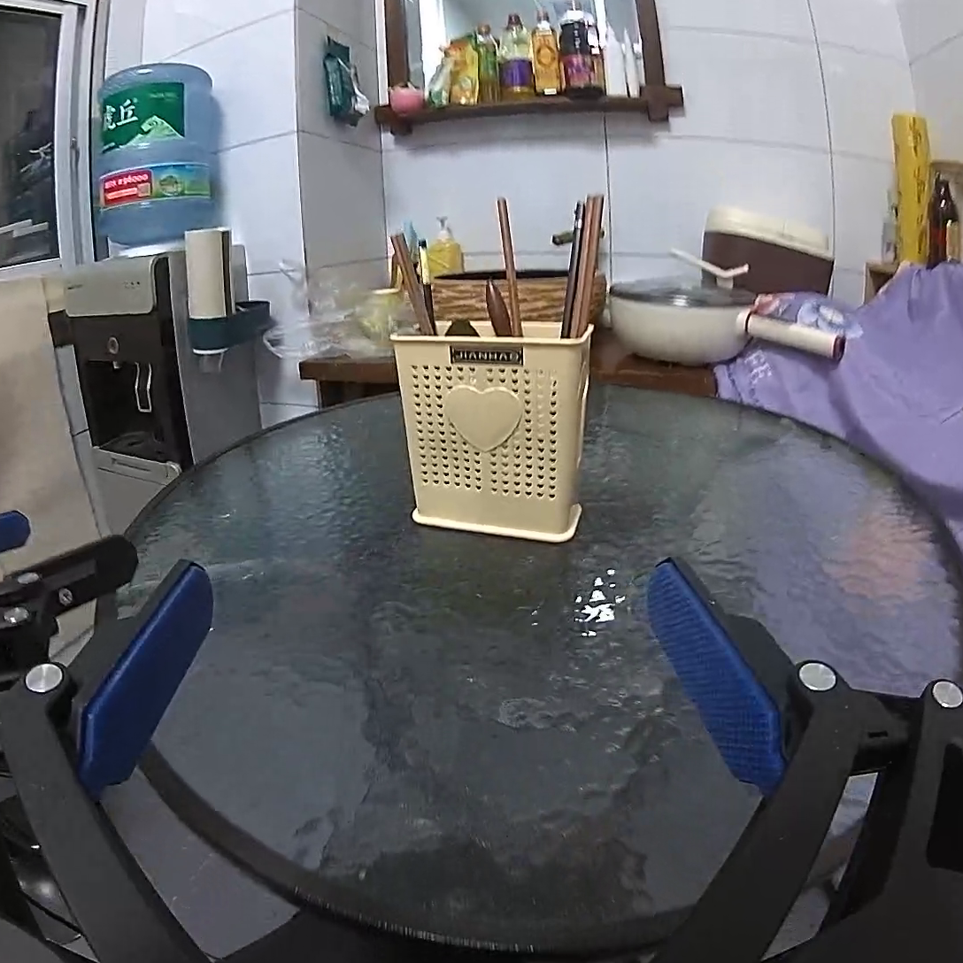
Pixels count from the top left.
> Am I right that the cream basket near 494,411 is wider than 0.07 meters? Write 1 for yes and 0 for no.
1
